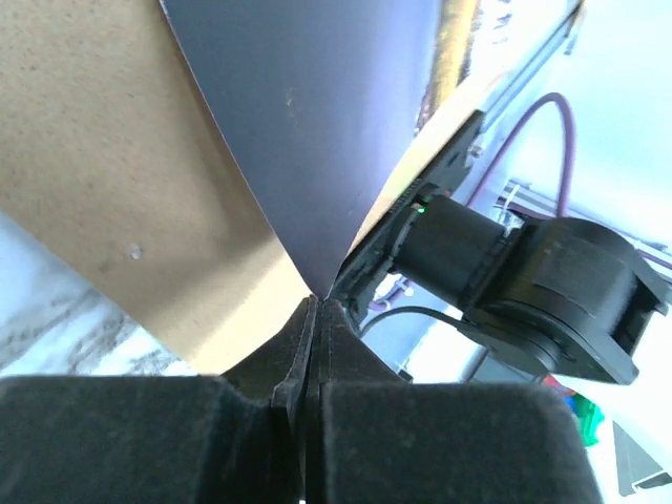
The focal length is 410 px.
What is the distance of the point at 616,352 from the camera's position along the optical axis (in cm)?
20.7

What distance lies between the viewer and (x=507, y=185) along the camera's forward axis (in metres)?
0.589

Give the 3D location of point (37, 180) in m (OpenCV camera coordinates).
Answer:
(-0.061, -0.016, 0.083)

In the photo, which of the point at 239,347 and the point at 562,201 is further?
the point at 562,201

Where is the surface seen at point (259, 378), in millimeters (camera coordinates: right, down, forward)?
(-15, 23, 77)

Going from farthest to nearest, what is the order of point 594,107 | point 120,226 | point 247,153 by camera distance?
point 594,107 → point 247,153 → point 120,226

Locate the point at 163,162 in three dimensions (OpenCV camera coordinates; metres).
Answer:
(-0.045, -0.024, 0.104)

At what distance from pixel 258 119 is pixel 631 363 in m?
0.218

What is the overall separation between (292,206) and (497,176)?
41.0 cm

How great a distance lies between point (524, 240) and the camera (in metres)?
0.247

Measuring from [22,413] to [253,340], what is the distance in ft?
0.561

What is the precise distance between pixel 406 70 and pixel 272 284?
11.2cm

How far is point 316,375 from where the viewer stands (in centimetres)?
8.1

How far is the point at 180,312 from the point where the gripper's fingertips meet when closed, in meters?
0.049

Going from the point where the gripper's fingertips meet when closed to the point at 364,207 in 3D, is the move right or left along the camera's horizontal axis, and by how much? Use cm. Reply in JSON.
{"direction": "right", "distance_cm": 2.0}

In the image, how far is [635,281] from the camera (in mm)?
221

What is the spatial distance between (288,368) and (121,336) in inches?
3.00

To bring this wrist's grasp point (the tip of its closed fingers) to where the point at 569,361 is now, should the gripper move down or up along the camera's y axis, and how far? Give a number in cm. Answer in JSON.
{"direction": "down", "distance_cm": 3.7}

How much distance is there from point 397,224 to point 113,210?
189 millimetres

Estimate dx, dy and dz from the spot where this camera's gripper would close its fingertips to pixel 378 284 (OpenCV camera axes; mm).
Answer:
(35, 1, 148)

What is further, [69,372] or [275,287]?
[275,287]

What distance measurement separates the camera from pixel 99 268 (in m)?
0.106

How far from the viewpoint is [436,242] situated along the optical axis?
26.0 cm

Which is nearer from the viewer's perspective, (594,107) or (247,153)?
(247,153)

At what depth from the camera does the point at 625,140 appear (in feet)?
1.491

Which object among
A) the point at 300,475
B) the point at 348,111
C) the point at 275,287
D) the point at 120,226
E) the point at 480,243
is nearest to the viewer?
the point at 300,475

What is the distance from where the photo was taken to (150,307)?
12.9 centimetres
